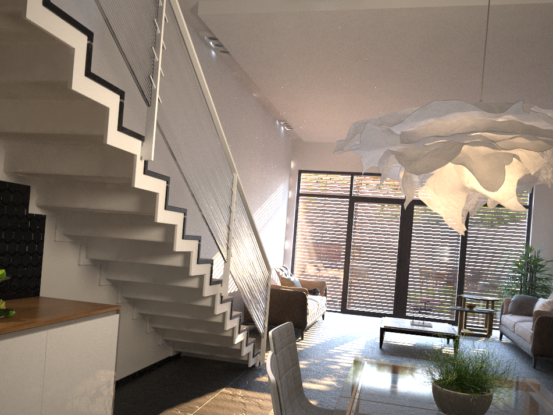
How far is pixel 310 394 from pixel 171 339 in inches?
60.2

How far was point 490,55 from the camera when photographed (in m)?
5.39

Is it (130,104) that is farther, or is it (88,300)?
(130,104)

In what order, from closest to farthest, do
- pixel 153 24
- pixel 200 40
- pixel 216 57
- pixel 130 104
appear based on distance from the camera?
pixel 153 24 → pixel 130 104 → pixel 200 40 → pixel 216 57

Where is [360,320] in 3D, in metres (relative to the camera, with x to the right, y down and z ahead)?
(1.57, 2.13, 9.59)

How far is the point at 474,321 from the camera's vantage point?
32.8 ft

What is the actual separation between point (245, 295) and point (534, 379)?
8.28 feet

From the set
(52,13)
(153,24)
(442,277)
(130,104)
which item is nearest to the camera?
(52,13)

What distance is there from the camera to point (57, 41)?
2.25 meters

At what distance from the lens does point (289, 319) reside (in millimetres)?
7240

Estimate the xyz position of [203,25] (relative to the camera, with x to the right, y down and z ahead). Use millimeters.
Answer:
(-758, -1889, 5465)

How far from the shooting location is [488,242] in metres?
10.1

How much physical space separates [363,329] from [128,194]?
6398 millimetres

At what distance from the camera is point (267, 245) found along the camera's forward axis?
30.4 ft

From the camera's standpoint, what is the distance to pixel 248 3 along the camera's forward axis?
481cm

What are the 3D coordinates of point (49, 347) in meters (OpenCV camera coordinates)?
(-1.13, 0.70, 2.52)

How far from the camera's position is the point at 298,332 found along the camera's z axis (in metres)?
7.79

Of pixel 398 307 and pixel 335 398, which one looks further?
pixel 398 307

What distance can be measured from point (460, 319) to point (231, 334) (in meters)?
5.55

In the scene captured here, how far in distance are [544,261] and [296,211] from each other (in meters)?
4.84

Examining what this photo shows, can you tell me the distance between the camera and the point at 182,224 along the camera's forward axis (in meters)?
3.34

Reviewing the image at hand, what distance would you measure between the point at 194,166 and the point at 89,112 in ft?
3.05
